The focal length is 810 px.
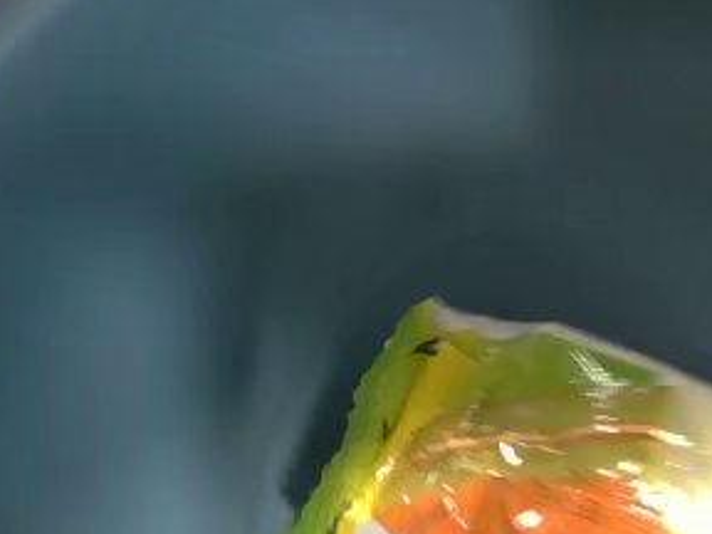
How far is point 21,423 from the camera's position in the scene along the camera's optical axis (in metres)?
0.126

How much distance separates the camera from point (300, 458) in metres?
0.135

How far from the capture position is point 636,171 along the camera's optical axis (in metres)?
0.136

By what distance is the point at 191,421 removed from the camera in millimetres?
134

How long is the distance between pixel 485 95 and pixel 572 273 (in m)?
0.034

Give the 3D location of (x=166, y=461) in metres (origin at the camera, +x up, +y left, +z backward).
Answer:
(-0.031, 0.029, -0.132)

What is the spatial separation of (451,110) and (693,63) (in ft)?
0.145

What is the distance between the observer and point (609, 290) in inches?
5.33

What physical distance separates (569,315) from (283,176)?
2.11 inches

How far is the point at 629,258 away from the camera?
0.136 metres

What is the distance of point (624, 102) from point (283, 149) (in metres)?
0.059

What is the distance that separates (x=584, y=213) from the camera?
13.6cm

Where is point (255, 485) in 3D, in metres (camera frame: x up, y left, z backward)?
(-0.036, 0.016, -0.134)

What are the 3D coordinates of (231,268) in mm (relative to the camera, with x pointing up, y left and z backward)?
(0, 20, -138)

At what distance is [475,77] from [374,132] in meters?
0.020

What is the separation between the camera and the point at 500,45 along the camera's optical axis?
0.453ft

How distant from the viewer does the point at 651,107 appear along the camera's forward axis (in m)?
0.137

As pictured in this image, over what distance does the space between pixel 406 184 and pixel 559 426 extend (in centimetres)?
4.8
